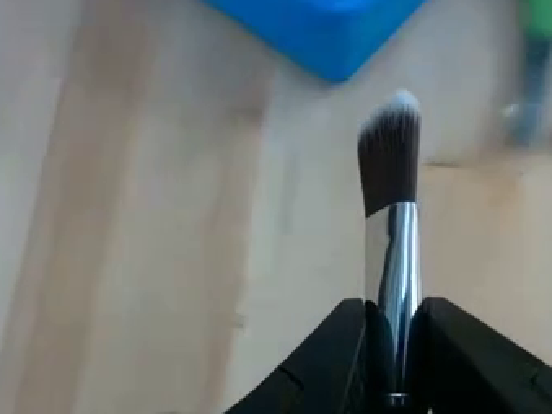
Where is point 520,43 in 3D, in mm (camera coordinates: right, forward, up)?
(89, 187, 60)

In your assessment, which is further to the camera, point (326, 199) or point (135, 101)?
point (135, 101)

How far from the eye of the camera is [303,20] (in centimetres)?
16.9

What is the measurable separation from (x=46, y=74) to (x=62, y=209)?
0.055 metres

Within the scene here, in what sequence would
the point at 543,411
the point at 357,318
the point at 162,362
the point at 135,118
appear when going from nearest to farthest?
the point at 543,411 → the point at 357,318 → the point at 162,362 → the point at 135,118

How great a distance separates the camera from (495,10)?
19.4cm

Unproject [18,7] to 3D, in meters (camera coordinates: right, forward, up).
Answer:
(-0.096, 0.222, 0.075)

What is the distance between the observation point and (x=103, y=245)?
0.178 meters

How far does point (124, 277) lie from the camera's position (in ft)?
0.567

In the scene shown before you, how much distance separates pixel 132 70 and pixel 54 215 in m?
0.059

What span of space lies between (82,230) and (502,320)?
0.444ft

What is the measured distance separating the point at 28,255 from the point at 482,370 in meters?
0.153

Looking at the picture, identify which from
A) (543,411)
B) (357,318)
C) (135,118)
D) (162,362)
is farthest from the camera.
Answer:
(135,118)

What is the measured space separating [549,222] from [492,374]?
109mm

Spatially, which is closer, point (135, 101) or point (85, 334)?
point (85, 334)

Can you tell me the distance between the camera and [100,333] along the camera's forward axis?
167 mm

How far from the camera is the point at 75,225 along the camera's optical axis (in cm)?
18.2

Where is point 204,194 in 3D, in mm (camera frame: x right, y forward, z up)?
(-23, 180, 4)

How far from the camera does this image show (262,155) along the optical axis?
183 mm

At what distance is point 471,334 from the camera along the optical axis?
0.084 m

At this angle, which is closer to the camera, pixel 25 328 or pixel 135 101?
pixel 25 328

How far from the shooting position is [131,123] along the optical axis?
7.67 inches
